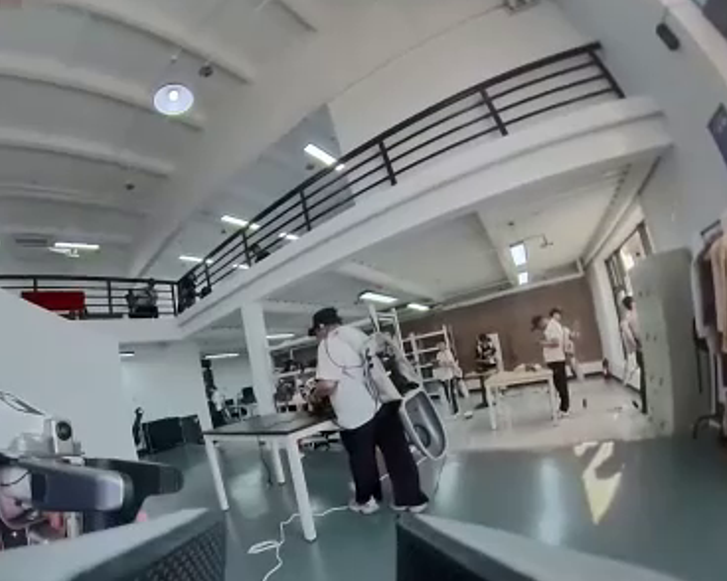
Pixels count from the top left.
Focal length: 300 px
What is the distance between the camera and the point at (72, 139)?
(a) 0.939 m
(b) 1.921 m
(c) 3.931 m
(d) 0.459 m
(c) 3.931 m
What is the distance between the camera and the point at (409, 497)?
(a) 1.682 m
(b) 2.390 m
(a) 1.682 m
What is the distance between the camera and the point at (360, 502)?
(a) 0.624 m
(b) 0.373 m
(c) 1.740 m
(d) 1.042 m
(c) 1.740 m
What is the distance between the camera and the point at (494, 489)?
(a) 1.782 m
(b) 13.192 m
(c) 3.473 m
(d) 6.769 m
(a) 1.782 m
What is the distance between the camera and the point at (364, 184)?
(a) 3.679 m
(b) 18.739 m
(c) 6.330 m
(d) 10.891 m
(a) 3.679 m
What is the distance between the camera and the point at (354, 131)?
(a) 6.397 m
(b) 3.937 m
(b) 3.937 m
